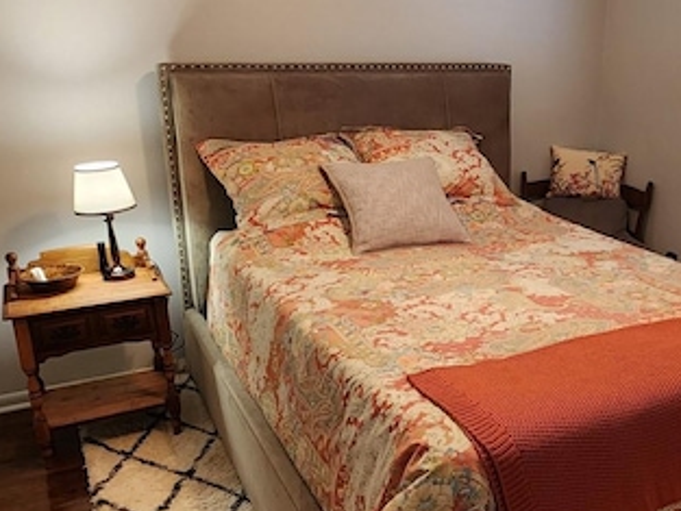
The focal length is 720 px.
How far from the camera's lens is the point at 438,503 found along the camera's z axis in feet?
4.30

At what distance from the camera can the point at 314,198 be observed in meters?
2.84

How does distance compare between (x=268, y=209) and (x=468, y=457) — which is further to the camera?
(x=268, y=209)

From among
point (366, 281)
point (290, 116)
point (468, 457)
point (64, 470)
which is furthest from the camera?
point (290, 116)

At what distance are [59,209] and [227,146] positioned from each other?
73 centimetres

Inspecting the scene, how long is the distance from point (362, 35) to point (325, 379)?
6.87 feet

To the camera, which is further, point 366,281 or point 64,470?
point 64,470

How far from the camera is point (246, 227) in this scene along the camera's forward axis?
9.29 feet

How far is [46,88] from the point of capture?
304 cm

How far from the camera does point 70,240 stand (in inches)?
126

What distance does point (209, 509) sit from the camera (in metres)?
2.44

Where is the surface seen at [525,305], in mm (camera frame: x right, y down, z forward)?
(540, 147, 2045)

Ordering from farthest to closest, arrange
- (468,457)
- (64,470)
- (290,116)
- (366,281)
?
(290,116) > (64,470) > (366,281) > (468,457)

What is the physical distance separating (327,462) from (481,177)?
176 centimetres

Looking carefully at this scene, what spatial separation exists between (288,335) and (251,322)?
37cm

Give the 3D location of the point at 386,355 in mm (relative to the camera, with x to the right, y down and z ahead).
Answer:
(117, 247, 1762)

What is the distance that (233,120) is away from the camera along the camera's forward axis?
317cm

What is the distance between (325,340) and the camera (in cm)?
189

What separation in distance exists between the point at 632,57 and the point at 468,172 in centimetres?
137

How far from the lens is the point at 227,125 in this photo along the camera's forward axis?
3161mm

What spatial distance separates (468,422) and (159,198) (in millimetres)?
2217

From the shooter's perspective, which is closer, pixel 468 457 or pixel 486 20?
pixel 468 457

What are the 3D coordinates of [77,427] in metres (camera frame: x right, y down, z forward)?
(-1.04, 0.70, 3.08)
